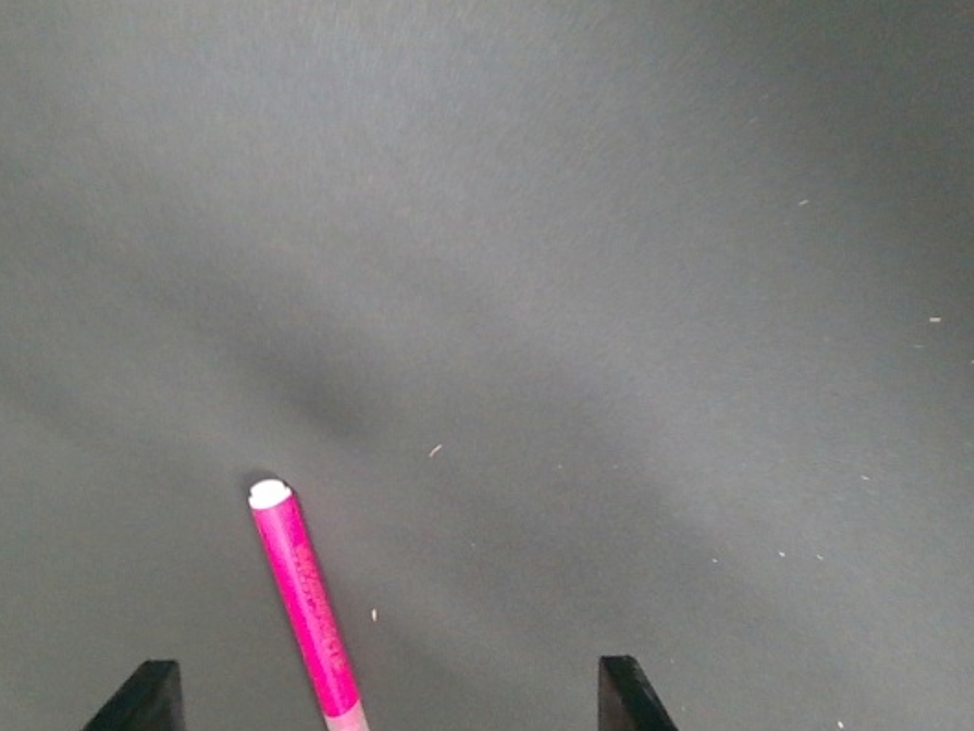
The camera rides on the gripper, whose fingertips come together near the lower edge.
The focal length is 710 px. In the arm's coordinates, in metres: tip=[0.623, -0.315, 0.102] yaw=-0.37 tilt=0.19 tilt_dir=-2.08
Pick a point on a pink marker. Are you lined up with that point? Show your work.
Pink marker: pixel (271, 500)
Going straight down, the gripper lands at: (416, 523)
Offset right in the picture ≈ -0.052 m
Offset up in the picture ≈ 0.012 m
Picture right, in the arm's axes = (cos(yaw), sin(yaw)) = (cos(-0.37), sin(-0.37)) = (0.932, -0.362)
Picture up, in the arm's axes = (-sin(yaw), cos(yaw)) = (0.362, 0.932)
Move = offset right × picture right + offset up × picture up = -0.052 × (0.932, -0.362) + 0.012 × (0.362, 0.932) = (-0.044, 0.030) m
Goal = tip + move = (0.623, -0.315) + (-0.044, 0.030) = (0.579, -0.285) m
Length of the move = √((-0.044)² + 0.030²) = 0.053 m
Lined up (within 0.02 m)? 0.053 ≥ 0.02, so no
